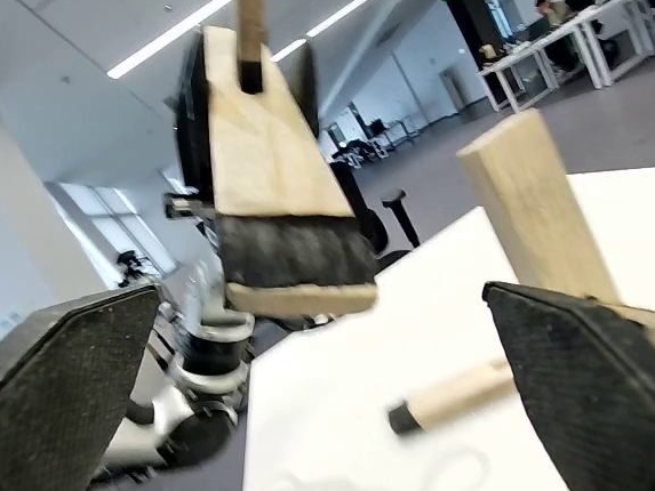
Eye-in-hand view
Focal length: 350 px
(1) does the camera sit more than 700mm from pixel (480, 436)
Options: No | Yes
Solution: No
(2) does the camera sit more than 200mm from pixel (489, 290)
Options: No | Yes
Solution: No
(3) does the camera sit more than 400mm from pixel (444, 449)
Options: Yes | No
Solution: No
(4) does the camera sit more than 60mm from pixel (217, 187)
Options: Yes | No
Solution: Yes
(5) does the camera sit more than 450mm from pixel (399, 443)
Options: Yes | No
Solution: No
